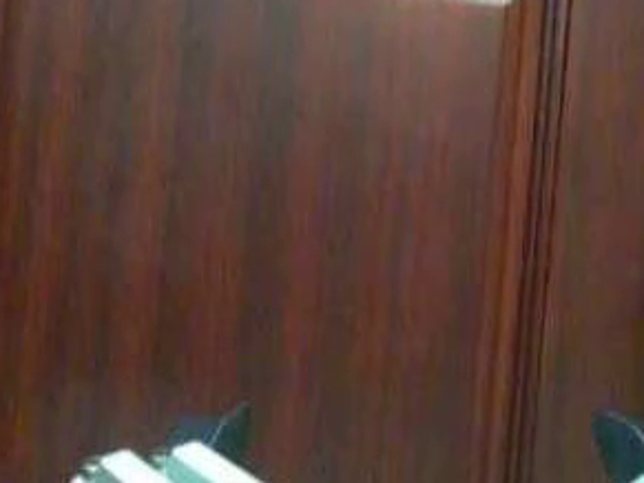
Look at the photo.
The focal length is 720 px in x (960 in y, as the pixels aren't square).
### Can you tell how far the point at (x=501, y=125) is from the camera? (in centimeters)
53.1 cm.

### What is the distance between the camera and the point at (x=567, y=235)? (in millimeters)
528 mm.

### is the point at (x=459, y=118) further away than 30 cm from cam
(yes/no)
Yes.

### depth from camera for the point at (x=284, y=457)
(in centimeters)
55.8 cm.

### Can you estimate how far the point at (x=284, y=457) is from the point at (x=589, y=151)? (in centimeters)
28.8 cm.

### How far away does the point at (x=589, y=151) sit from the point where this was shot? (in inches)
20.6 in.

